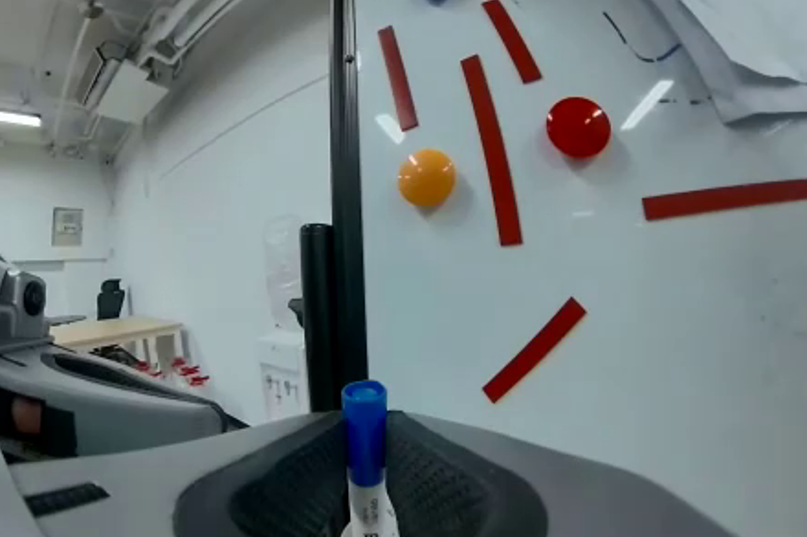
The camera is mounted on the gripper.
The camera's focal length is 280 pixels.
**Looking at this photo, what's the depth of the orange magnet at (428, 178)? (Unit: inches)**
5.1 inches

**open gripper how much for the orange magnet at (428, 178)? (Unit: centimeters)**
2.9 centimeters

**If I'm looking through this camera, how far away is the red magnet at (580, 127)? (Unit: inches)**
3.7 inches

